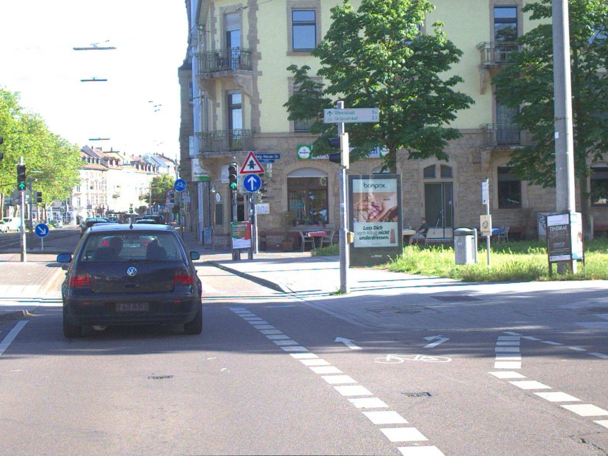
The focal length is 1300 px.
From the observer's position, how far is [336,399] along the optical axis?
1060 centimetres

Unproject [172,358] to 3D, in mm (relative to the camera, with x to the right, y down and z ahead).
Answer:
(-1418, 1397, 14064)

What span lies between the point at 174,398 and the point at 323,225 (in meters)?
46.3

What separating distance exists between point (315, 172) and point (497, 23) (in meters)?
10.3

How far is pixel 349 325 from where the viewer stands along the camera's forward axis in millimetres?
17821

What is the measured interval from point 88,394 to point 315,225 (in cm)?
4638

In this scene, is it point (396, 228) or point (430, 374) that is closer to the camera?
point (430, 374)

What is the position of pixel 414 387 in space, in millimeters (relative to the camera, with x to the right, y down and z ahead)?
(948, 1356, 11164)

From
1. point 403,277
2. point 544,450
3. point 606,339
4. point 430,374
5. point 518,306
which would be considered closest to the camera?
point 544,450

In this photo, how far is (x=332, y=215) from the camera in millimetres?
60955

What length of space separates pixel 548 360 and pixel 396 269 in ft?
61.3

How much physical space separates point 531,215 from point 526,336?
42.3 m

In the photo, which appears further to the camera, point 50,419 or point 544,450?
point 50,419

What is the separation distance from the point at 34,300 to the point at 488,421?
15613 millimetres

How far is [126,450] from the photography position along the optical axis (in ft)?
27.8

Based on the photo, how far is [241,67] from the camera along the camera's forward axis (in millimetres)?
58858

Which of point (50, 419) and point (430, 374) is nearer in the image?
point (50, 419)

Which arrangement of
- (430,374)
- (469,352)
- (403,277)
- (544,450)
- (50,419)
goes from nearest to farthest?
(544,450), (50,419), (430,374), (469,352), (403,277)

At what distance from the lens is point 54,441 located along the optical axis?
28.6ft

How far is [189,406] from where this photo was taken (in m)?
10.3

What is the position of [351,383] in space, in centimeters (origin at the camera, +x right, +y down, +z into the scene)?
(42, 136, 1150)

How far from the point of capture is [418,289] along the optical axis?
964 inches

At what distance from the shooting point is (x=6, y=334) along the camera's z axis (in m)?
16.9
